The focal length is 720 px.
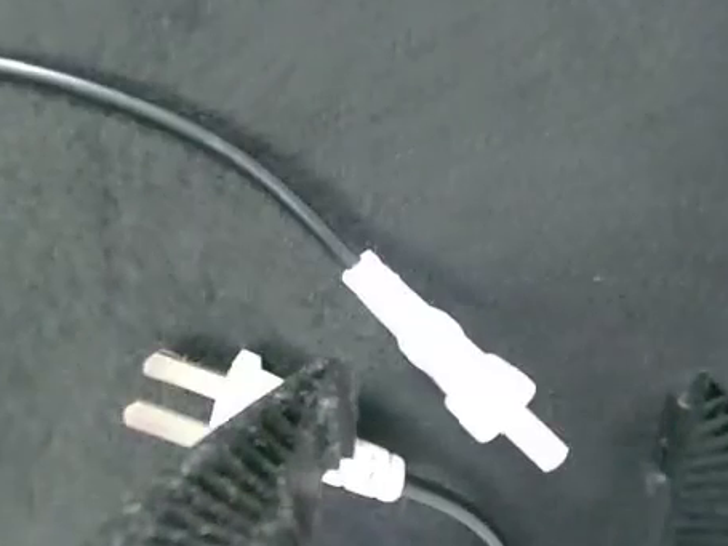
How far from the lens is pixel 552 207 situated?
5.82 inches

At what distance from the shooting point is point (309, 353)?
15.0 centimetres

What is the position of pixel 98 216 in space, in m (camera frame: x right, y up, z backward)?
(-0.049, 0.010, -0.137)

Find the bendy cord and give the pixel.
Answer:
[442,501]

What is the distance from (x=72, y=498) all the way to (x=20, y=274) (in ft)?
0.155

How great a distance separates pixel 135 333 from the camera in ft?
0.470

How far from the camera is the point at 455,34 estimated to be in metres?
0.136

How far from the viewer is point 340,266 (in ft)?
0.478

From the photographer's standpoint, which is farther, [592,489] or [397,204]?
[592,489]

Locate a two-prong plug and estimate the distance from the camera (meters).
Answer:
[192, 386], 0.143 meters

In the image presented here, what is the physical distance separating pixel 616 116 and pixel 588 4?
0.022 m

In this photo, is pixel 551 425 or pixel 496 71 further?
pixel 551 425

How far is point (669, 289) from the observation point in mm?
156

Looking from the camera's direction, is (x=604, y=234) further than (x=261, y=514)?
Yes

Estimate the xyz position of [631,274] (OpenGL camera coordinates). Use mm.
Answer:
(58, 0, -154)

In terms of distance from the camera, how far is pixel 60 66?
130 millimetres

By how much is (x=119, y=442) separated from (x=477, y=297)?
78 millimetres

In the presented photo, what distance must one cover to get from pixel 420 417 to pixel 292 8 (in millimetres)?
86

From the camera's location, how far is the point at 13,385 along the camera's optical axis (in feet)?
0.468
